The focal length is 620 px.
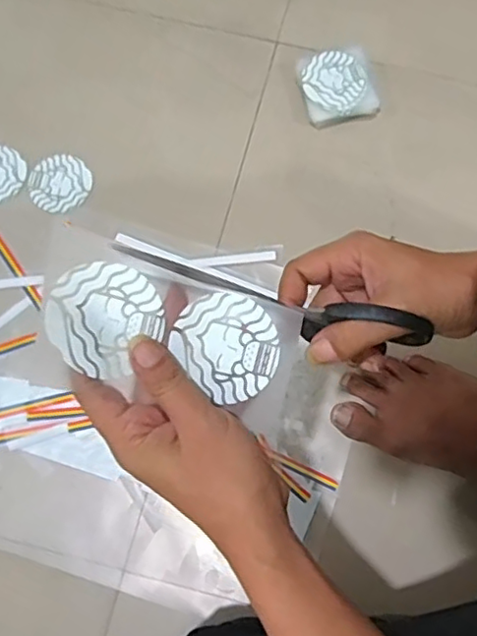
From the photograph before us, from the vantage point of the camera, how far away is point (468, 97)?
0.698 m

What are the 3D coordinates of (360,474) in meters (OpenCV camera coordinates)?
(0.120, 0.153, 0.584)

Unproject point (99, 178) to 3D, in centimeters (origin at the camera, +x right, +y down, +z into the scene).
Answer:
(-14.9, -15.0, 70.0)

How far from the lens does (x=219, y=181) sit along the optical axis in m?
0.685

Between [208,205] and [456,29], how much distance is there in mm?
356

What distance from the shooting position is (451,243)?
0.656 m

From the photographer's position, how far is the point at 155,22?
2.433 ft

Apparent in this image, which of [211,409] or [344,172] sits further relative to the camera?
[344,172]

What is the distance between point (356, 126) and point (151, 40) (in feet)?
0.833

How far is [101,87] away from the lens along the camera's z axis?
2.362 ft

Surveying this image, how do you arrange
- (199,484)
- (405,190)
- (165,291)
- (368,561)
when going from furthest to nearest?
1. (405,190)
2. (368,561)
3. (165,291)
4. (199,484)

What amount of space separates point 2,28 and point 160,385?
584 mm

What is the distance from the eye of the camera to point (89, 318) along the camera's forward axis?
0.365 meters

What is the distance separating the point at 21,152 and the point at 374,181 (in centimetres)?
38.9

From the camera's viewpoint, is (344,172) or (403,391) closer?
(403,391)

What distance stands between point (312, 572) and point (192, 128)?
0.513 metres

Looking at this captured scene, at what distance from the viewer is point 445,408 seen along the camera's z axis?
0.556m

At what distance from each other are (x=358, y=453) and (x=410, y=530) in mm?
87

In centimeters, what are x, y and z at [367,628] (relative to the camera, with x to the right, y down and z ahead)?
(7.4, 17.9, 33.7)

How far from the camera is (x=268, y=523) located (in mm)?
343

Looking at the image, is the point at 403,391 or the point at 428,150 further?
the point at 428,150

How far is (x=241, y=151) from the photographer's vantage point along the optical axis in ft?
2.262

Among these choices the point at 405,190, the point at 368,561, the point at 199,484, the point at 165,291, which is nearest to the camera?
the point at 199,484
